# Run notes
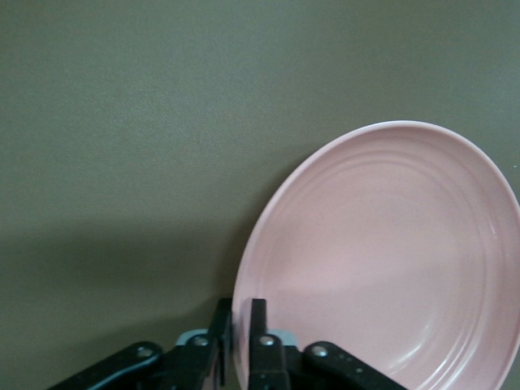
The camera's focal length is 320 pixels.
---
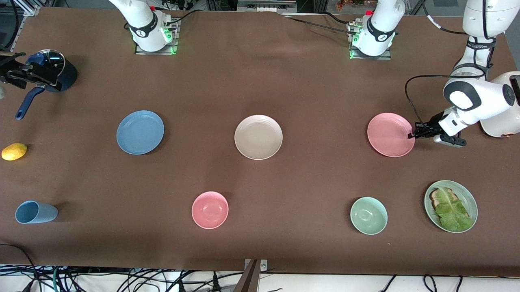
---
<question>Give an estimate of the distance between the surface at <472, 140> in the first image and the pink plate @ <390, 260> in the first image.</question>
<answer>0.11 meters.</answer>
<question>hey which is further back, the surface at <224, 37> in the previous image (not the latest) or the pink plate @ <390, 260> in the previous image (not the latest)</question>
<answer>The pink plate @ <390, 260> in the previous image (not the latest).</answer>
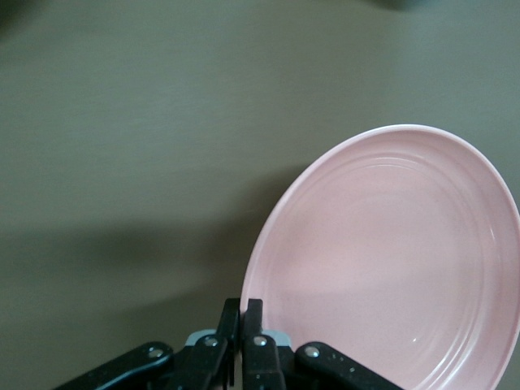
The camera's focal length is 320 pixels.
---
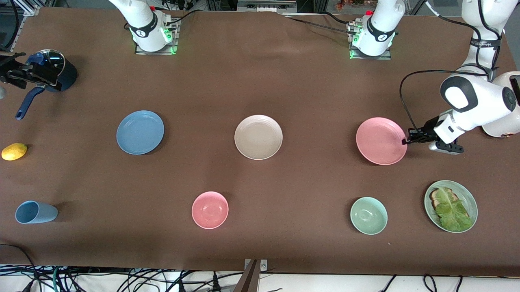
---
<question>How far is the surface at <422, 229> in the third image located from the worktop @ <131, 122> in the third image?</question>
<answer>0.19 meters.</answer>
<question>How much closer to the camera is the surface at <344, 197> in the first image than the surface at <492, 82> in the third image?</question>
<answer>0.12 meters.</answer>
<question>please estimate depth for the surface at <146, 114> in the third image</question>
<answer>0.20 meters.</answer>
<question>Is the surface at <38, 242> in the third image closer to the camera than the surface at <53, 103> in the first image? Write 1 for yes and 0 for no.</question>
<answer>0</answer>
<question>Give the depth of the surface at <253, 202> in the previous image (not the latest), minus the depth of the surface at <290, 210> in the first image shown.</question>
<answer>0.06 meters.</answer>
